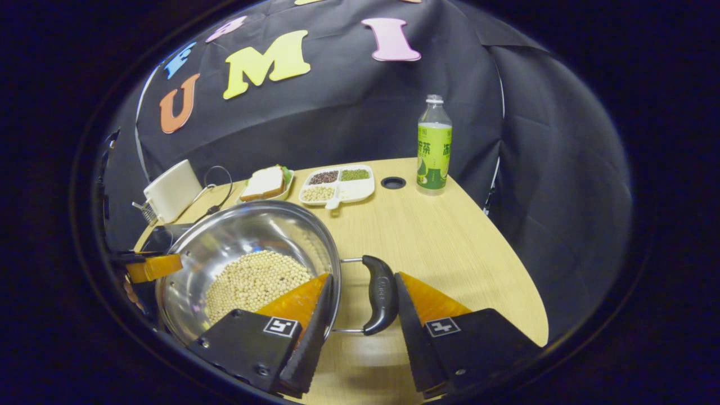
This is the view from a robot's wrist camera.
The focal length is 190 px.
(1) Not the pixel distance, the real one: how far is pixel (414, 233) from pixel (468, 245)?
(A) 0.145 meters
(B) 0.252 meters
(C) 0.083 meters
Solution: (C)
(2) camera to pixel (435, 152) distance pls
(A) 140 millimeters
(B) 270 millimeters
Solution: (B)
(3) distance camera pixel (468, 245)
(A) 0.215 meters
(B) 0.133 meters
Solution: (A)
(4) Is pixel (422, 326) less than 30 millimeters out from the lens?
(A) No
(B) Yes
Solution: (A)
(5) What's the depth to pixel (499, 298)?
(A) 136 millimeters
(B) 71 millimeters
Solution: (A)
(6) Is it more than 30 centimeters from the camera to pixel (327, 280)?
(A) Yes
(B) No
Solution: (B)
